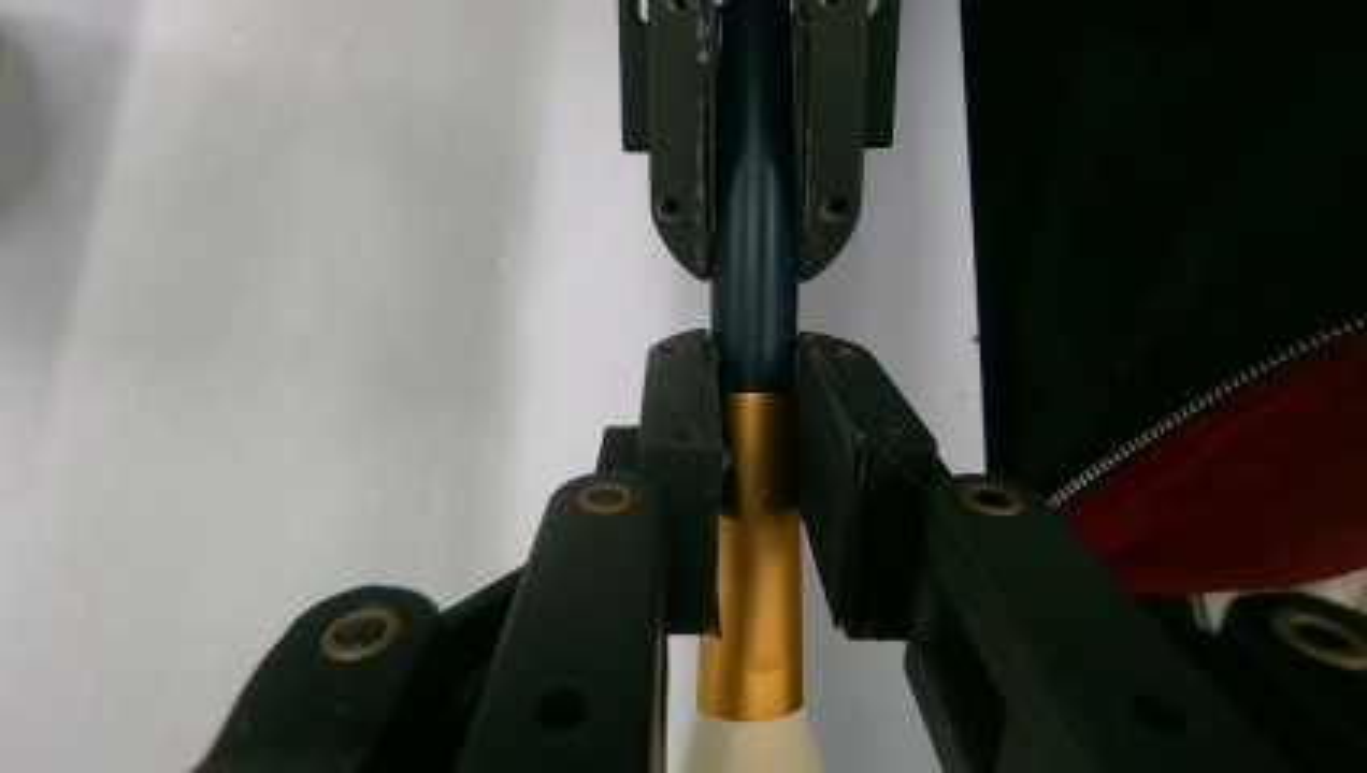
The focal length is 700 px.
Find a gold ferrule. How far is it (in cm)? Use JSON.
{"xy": [752, 655], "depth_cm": 9.1}
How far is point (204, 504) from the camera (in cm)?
19.0
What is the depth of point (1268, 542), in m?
0.191
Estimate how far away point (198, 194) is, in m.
0.204
